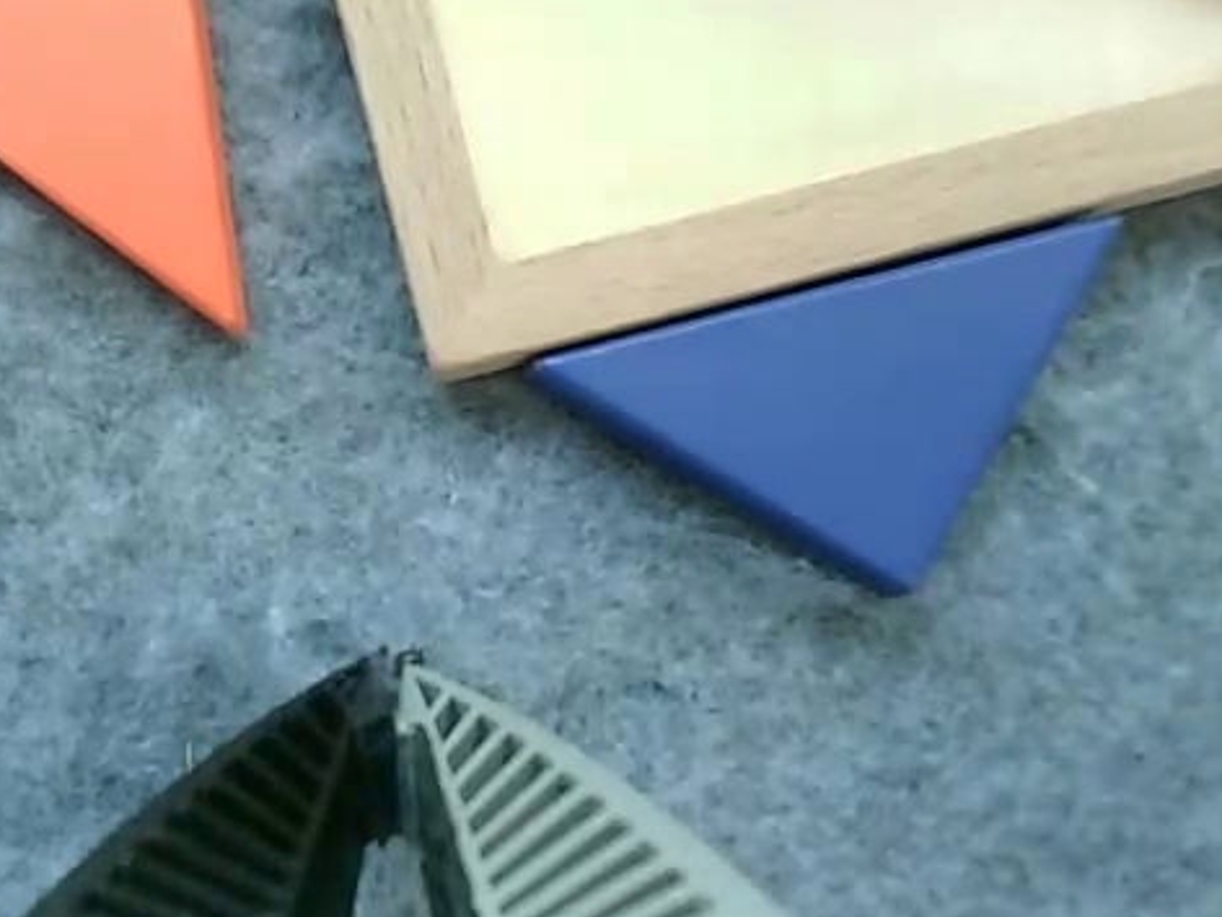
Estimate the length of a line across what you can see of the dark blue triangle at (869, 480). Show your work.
True size ≈ 3.3 cm
Endpoints: (821, 287), (897, 593)
Apparent size = √((897 - 821)² + (593 - 287)²) = 315 px
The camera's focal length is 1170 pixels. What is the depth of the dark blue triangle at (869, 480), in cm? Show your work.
Depth = focal length · true size / apparent size = 1170 · 3.3 / 315 = 12.3 cm
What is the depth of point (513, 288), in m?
0.126
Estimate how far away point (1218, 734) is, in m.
0.129
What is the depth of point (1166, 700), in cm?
13.0
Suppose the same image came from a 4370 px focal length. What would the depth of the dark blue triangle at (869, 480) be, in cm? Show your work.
Depth = focal length · true size / apparent size = 4370 · 3.3 / 315 = 45.8 cm
